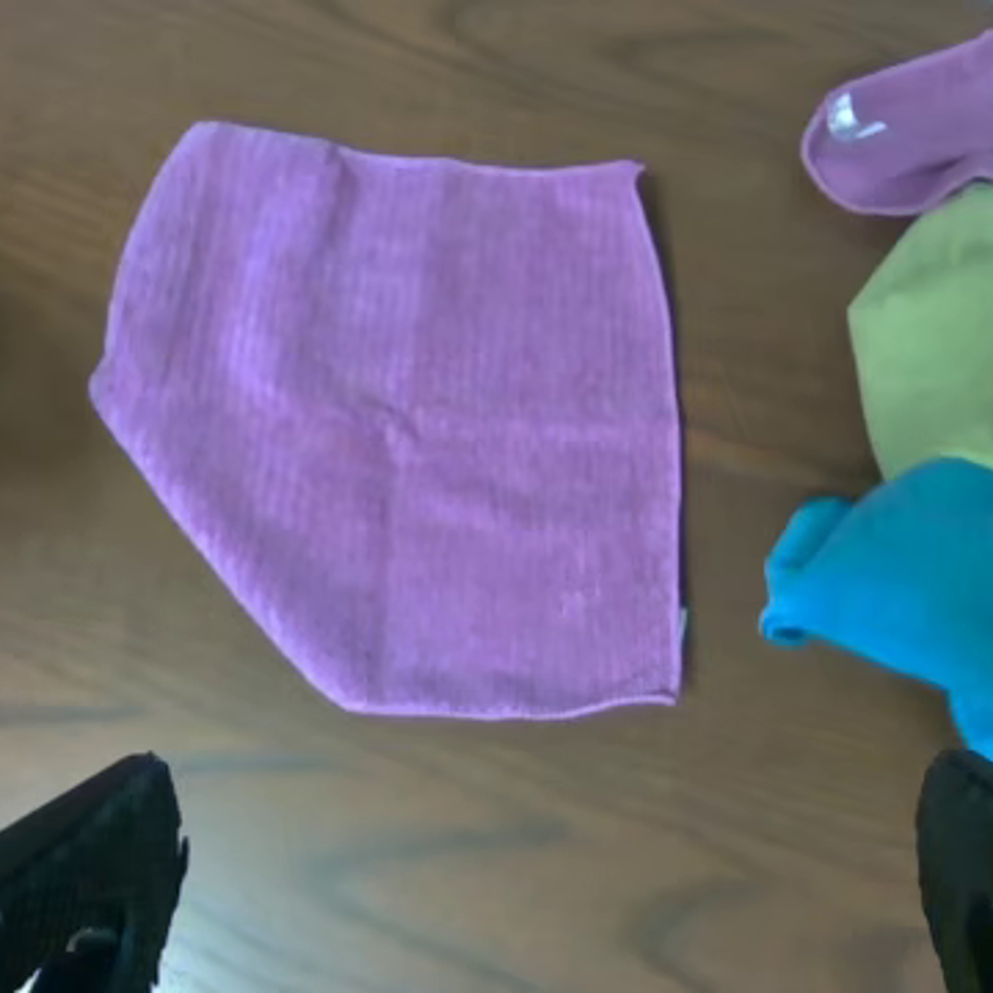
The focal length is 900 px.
What distance lies between the cloth near (382, 387) and the tips of the gripper?
Approx. 376 millimetres
